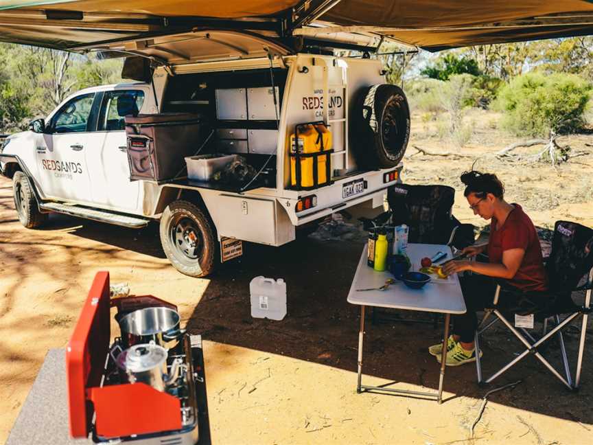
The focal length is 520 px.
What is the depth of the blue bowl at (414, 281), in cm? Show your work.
Edge pixels: (401, 280), (430, 280)
True size: about 19.0 cm
Apparent size = 430 - 401 = 29 px
Depth = focal length * true size / apparent size = 520 * 19.0 / 29 = 340.7 cm
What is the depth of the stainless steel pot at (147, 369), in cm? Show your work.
Edge pixels: (116, 362), (179, 362)
True size: about 30.3 cm
Apparent size = 179 - 116 = 63 px
Depth = focal length * true size / apparent size = 520 * 30.3 / 63 = 250.1 cm
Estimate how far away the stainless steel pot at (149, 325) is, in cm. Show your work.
Edge pixels: (119, 327), (180, 327)
True size: about 34.9 cm
Apparent size = 180 - 119 = 61 px
Depth = focal length * true size / apparent size = 520 * 34.9 / 61 = 297.5 cm
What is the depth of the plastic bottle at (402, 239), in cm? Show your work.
Edge pixels: (402, 224), (400, 254)
True size: about 22.5 cm
Apparent size = sqrt((402 - 400)^2 + (254 - 224)^2) = 30 px
Depth = focal length * true size / apparent size = 520 * 22.5 / 30 = 390.0 cm
